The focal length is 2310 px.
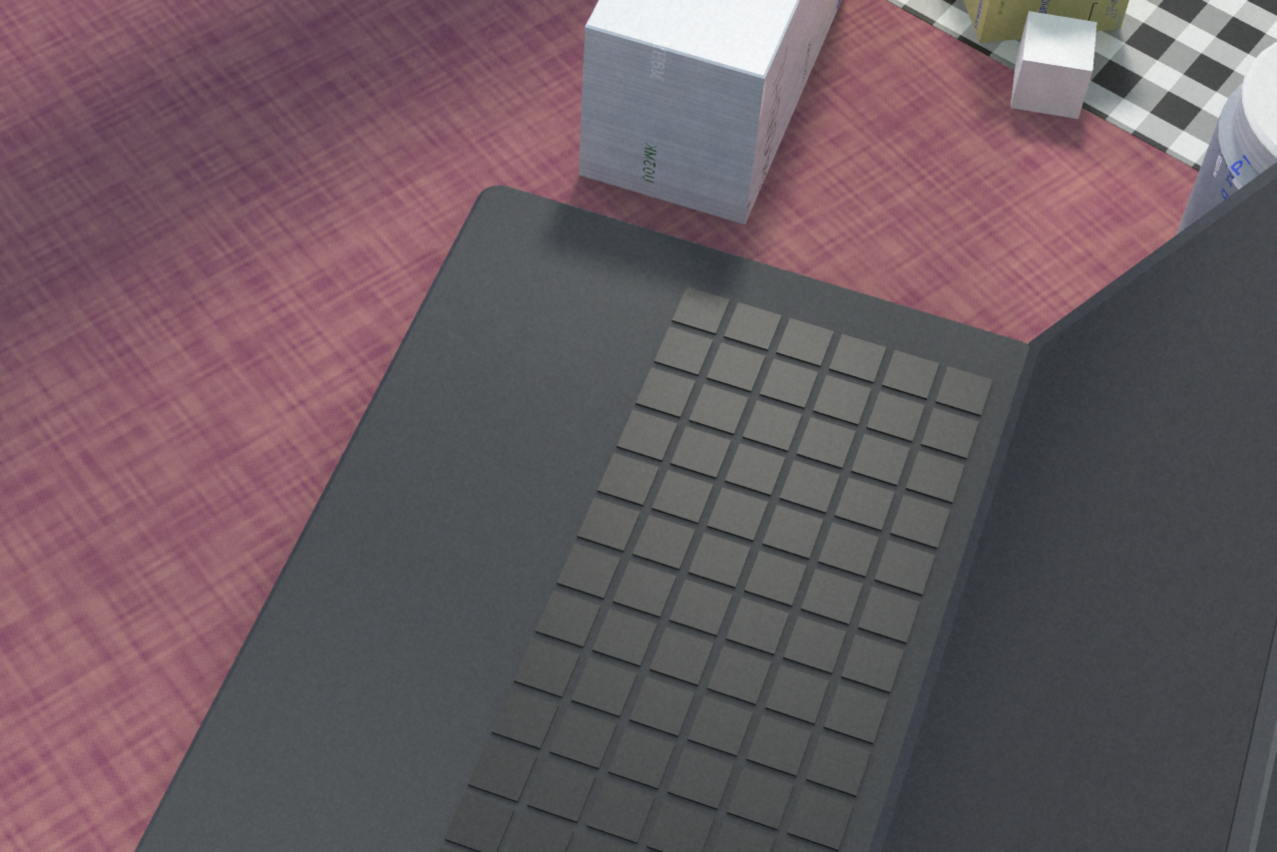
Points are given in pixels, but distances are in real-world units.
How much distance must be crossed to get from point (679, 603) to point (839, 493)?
6.9 centimetres

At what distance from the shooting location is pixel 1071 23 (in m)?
0.877

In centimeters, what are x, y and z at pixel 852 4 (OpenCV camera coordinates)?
(8.5, -16.7, 91.4)

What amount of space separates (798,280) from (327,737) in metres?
0.238

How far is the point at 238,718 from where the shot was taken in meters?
0.706

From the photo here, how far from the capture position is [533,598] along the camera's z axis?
0.736 meters

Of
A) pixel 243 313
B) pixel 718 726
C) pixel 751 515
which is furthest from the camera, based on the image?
pixel 243 313

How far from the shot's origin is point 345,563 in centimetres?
74.0

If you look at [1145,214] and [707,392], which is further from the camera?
[1145,214]

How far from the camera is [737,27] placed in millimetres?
795

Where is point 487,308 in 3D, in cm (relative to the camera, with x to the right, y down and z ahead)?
(-5.2, -4.1, 80.2)

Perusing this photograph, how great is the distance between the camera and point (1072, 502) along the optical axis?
69.7 centimetres

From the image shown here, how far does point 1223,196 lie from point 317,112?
332mm

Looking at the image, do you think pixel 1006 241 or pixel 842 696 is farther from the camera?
pixel 1006 241

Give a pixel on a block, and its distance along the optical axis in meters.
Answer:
(1054, 65), 0.864 meters

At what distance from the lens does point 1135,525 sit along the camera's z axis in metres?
0.650

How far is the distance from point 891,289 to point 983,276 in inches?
1.36

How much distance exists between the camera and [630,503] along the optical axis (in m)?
0.758
